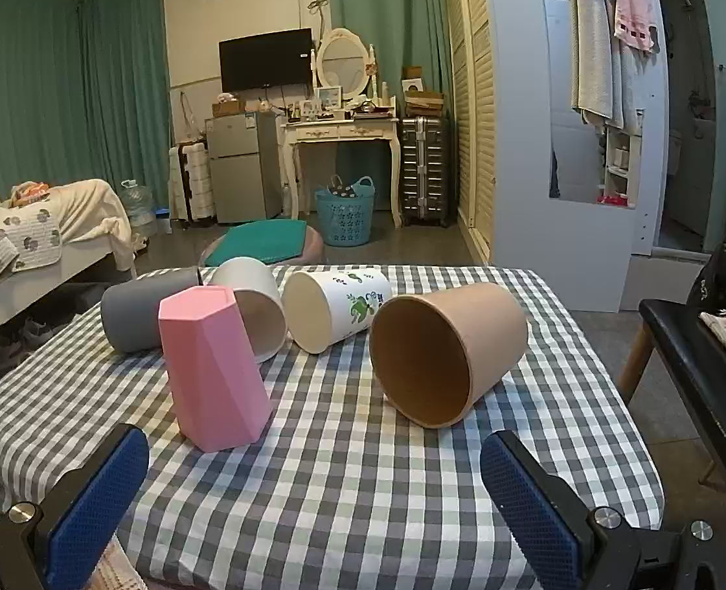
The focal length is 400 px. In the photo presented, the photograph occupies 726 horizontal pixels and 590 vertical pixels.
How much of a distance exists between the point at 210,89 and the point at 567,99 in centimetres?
264.0

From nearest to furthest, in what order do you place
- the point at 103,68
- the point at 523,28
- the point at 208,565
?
1. the point at 208,565
2. the point at 523,28
3. the point at 103,68

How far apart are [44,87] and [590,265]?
398.6 centimetres

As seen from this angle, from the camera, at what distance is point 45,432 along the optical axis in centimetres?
22.9

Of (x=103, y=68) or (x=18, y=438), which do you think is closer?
(x=18, y=438)

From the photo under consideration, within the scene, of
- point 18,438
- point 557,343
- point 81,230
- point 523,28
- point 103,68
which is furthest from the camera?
point 103,68

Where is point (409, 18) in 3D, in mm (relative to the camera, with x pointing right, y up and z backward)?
(388, 1956, -2336)

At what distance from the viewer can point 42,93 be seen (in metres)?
2.232

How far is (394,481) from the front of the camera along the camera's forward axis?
211 millimetres

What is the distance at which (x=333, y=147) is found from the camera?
266.1cm

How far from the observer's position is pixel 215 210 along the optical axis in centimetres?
274.7

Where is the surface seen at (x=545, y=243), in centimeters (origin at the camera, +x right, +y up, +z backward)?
(68.3, 19.6, -137.4)

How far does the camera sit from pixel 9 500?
7.64 inches

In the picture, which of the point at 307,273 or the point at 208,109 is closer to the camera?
the point at 307,273

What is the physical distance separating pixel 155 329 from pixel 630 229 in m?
1.596

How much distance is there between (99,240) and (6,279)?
0.536 m

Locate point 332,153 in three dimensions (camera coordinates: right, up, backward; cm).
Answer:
(-19.6, 99.1, -268.2)

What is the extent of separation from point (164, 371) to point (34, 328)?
1.442 meters

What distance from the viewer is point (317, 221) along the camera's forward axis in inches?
106.61

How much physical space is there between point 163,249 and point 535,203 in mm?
2204

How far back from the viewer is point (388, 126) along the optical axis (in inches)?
91.52

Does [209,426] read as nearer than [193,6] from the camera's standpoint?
Yes

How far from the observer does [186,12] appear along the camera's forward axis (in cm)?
244.7
